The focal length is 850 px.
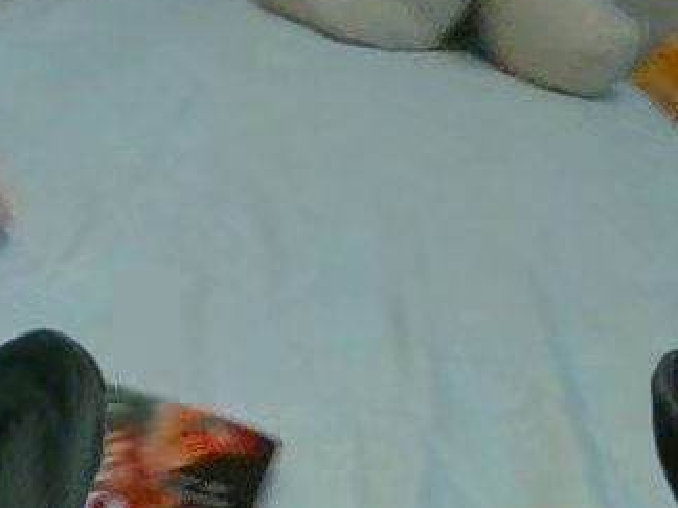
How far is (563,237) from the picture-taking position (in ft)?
2.266

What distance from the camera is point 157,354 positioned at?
0.411m

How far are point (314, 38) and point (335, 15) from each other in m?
0.042

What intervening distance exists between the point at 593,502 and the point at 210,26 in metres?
0.701

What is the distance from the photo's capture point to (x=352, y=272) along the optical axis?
54.1 cm

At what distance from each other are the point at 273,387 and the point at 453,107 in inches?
22.28

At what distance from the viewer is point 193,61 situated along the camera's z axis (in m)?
0.831

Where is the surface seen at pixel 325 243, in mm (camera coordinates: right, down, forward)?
(-10, -6, 566)

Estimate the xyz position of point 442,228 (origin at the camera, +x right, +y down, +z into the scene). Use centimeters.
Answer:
(7.6, -1.8, 63.9)

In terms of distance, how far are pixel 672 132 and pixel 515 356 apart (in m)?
0.726

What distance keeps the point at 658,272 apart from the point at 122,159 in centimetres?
42.0

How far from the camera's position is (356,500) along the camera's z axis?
0.357m

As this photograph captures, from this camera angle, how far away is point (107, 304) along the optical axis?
0.439 m

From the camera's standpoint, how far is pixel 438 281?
0.563m

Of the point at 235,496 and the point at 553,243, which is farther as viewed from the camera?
the point at 553,243

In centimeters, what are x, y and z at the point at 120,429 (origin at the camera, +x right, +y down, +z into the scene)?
(-9.0, 7.2, 34.2)

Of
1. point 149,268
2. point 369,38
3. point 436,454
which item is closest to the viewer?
point 436,454

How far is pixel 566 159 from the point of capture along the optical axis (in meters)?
0.869

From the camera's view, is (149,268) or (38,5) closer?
(149,268)

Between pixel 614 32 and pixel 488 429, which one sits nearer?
pixel 488 429

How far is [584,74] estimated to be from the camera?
1.074m

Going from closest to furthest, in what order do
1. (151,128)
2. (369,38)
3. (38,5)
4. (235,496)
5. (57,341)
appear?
(57,341) → (235,496) → (151,128) → (38,5) → (369,38)

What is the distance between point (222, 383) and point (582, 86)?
82.2 cm
